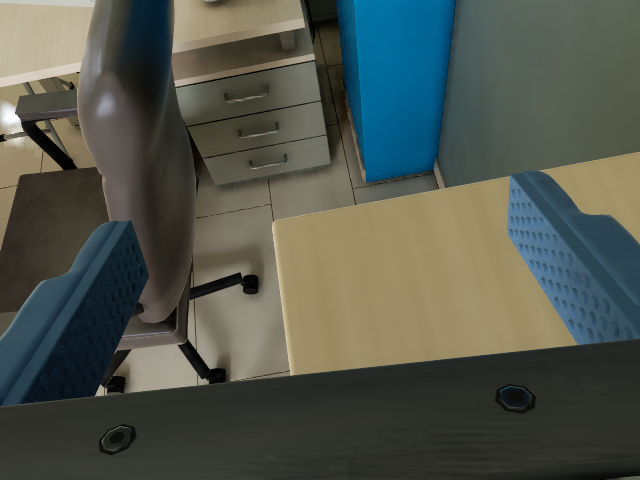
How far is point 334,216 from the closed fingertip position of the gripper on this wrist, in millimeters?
114

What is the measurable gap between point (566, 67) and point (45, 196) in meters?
1.243

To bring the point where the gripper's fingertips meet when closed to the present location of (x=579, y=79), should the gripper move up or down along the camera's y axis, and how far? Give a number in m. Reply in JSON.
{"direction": "up", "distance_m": 0.231}

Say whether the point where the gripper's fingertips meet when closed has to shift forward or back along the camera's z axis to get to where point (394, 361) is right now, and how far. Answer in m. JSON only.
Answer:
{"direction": "forward", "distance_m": 0.075}

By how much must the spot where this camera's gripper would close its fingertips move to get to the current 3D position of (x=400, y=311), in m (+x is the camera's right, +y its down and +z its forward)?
(0.035, 0.036, 0.086)

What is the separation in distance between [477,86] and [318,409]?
134.6 centimetres

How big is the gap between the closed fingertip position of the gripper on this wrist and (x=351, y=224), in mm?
111

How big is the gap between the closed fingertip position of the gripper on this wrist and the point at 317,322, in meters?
0.097

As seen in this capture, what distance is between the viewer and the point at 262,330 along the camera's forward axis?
1.744m

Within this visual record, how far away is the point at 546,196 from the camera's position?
14.0cm

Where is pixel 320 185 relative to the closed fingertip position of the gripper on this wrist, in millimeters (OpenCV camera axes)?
(1, -189, 1815)

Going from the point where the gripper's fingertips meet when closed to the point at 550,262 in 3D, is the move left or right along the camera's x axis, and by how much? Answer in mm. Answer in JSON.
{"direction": "right", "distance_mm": 54}

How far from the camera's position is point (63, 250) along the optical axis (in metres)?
1.356

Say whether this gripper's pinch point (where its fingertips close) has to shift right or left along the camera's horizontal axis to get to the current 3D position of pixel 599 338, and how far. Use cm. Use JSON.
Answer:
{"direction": "right", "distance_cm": 5.4}

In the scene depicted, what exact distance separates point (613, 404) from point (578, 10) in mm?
859

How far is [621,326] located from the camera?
0.331 feet

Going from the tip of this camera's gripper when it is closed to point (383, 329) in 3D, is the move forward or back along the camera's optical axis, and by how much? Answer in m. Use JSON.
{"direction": "forward", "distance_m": 0.083}

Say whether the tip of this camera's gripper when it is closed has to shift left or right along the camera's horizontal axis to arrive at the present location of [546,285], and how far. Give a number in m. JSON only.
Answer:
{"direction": "right", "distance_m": 0.054}

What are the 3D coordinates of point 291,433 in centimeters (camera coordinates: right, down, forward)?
(-0.4, 2.4, 6.9)

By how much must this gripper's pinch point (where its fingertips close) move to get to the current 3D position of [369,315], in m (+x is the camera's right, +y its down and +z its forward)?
(0.022, 0.038, 0.087)
